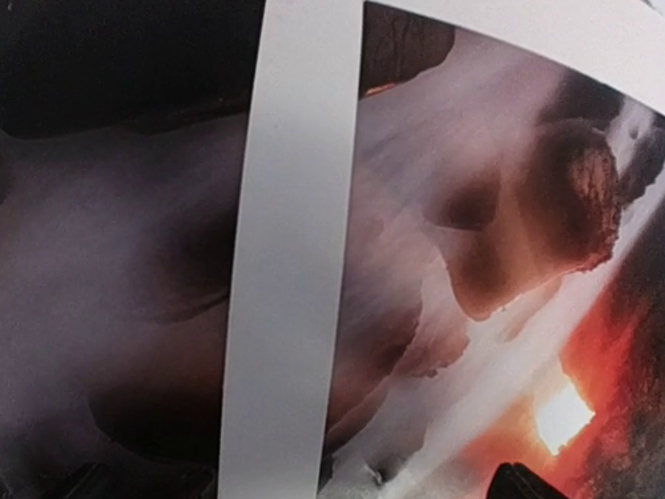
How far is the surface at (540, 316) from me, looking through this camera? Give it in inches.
4.8

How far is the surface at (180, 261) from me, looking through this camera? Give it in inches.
3.8

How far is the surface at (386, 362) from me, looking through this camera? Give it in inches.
4.3

